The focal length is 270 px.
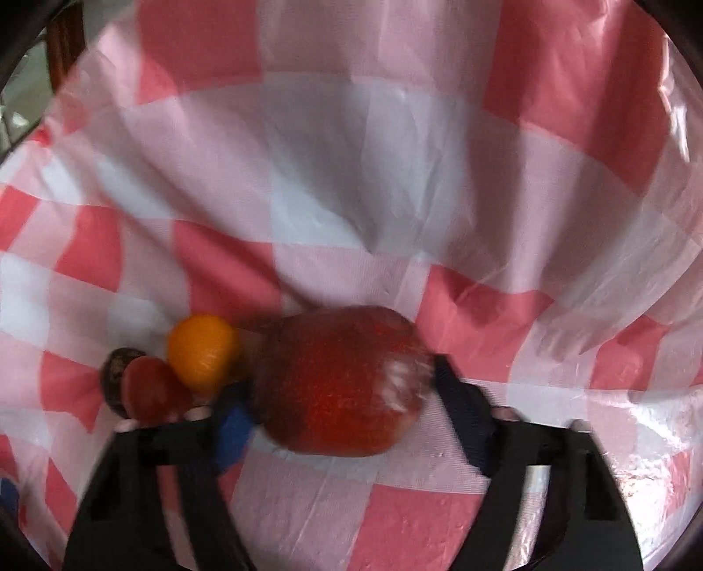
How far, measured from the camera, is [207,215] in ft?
0.32

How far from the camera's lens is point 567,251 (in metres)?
0.07

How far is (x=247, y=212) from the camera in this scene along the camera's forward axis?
0.09 metres

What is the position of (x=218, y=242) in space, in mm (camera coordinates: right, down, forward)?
(-58, -22, 105)

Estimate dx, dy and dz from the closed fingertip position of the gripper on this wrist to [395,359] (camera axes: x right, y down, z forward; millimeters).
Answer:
(11, -18, -55)

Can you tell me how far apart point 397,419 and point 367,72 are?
0.09 metres

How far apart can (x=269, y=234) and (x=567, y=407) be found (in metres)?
0.16

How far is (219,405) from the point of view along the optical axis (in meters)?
0.07

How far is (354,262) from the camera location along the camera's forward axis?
0.10 meters

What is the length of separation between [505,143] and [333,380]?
0.08m

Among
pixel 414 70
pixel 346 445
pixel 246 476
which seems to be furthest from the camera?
pixel 246 476

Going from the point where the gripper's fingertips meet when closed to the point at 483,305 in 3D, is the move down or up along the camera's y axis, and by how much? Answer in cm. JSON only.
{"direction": "up", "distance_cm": 3.2}

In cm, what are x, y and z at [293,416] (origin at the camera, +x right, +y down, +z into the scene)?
(-1.7, 3.4, 7.0)

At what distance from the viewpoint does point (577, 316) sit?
0.293ft

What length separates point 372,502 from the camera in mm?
86

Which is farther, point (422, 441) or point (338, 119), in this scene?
point (422, 441)

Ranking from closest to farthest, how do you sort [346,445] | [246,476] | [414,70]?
[414,70] < [346,445] < [246,476]

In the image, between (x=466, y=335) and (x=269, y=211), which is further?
(x=466, y=335)

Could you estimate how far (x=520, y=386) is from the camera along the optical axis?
0.11 meters

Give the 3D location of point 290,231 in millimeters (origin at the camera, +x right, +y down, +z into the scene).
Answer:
(-23, -23, 96)

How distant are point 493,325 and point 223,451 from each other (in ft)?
0.37

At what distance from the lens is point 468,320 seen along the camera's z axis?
10.9cm

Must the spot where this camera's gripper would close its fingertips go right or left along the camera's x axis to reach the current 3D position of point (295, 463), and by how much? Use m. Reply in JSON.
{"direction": "left", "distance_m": 0.025}

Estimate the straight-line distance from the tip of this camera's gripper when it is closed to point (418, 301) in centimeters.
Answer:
4.7

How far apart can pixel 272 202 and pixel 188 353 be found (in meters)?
0.07

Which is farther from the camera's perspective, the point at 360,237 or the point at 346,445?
the point at 360,237

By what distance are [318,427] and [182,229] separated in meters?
0.10
